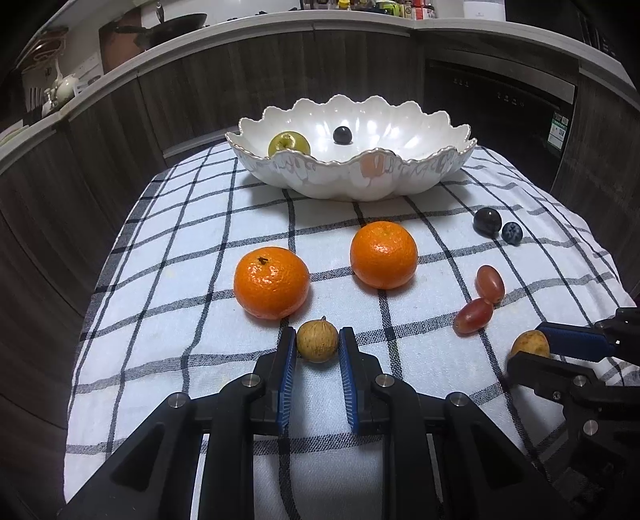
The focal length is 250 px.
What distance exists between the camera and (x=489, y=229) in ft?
0.588

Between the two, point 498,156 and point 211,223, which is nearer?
point 211,223

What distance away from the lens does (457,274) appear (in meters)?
0.161

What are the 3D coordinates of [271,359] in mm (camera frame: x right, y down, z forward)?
(-18, 36, 95)

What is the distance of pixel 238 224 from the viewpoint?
0.222m

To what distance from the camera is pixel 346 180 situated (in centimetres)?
17.6

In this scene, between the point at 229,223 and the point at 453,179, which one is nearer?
the point at 229,223

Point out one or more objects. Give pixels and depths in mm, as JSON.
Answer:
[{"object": "bowl", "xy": [420, 172], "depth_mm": 171}, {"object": "longan", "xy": [317, 341], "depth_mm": 113}, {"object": "cloth", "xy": [180, 240], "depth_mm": 214}]

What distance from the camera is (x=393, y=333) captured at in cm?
13.7

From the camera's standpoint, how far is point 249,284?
13.3 cm

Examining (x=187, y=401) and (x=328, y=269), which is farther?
(x=328, y=269)

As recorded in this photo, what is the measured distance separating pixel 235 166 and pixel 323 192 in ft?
0.631

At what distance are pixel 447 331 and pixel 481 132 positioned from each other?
726mm

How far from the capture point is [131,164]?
0.655 m

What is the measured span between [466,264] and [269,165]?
0.176 metres

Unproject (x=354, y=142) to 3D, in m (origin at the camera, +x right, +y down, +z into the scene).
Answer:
(0.056, -0.193, 0.326)

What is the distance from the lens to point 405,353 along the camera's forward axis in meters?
0.127

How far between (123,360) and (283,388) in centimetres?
14.1
